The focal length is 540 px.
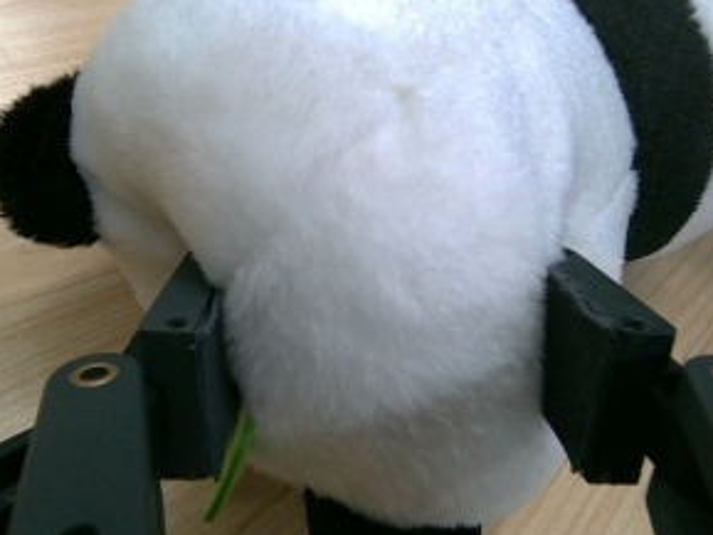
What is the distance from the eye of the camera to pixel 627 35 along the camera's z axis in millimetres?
112

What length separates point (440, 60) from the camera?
2.97 inches

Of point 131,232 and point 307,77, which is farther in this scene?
point 131,232

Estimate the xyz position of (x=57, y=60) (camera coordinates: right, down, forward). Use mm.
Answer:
(-114, -79, 196)

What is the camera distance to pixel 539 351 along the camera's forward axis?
0.08 m

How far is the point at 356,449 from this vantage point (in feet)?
0.27

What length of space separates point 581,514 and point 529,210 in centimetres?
12.9

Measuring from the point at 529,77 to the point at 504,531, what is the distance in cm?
12.7

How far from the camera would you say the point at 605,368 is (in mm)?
69

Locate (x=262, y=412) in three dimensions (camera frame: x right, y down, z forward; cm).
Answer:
(-1.5, 2.3, 8.2)

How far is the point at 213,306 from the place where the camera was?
79 mm

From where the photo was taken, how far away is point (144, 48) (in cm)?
8.0

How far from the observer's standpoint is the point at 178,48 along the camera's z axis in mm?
78

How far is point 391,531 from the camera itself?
0.09 m

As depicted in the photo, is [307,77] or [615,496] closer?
[307,77]

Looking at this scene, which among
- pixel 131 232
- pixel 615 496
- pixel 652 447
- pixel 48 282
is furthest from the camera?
pixel 615 496

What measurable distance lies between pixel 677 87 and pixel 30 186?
0.13m

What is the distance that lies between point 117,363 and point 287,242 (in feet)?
0.09

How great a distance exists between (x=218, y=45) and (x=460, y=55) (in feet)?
0.11

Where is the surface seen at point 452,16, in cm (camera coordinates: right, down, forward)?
(1.4, -3.6, 7.8)

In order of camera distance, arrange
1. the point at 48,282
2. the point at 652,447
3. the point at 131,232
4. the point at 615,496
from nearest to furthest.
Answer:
the point at 652,447
the point at 131,232
the point at 48,282
the point at 615,496

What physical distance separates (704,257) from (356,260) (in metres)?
0.27
